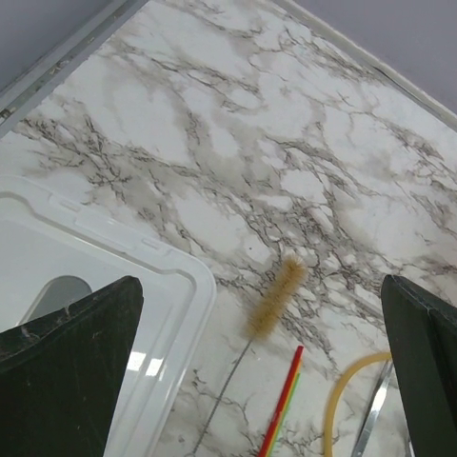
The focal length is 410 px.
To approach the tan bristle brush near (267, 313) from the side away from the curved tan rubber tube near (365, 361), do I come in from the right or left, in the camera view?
left
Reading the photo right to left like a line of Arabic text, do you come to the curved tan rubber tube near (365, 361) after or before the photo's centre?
before
